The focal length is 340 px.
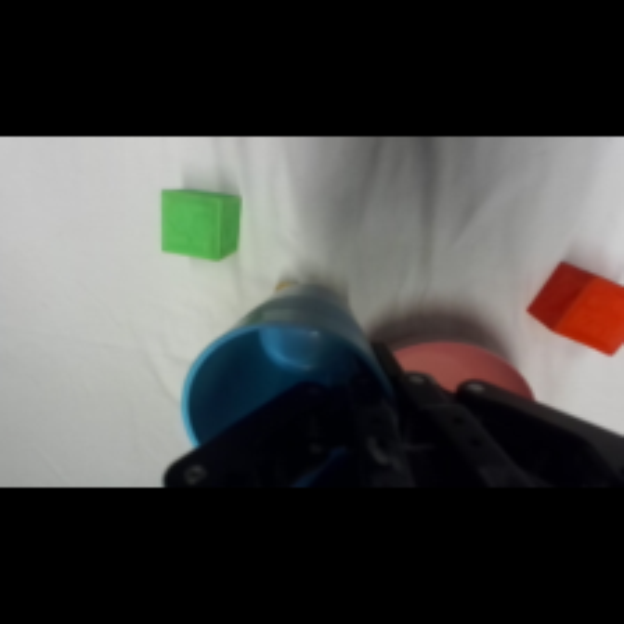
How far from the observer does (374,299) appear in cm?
35.7

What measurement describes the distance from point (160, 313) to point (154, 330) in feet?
0.081

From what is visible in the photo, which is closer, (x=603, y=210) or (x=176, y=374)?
(x=603, y=210)

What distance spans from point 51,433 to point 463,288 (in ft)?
1.948

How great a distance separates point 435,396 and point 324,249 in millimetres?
258

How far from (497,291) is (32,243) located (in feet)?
1.701

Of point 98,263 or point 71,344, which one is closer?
point 98,263

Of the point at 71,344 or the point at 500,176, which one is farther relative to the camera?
the point at 71,344

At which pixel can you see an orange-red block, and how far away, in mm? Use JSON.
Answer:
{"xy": [583, 307], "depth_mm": 280}

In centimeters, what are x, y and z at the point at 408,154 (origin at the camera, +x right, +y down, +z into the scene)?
(8.6, -14.7, 30.6)

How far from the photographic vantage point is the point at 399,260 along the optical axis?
33.9cm

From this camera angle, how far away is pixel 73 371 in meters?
0.451

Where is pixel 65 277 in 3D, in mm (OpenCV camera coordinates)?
(-296, -47, 402)

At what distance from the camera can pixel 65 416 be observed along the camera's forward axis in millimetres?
480

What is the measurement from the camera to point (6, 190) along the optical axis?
1.231 ft

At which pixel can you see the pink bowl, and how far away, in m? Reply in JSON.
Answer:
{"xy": [461, 366], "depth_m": 0.362}

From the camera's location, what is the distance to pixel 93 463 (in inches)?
19.84

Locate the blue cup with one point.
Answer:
(271,369)

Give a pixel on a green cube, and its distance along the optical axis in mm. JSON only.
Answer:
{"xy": [199, 224], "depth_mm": 306}

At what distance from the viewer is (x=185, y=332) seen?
0.405m

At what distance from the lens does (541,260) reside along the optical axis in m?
0.320
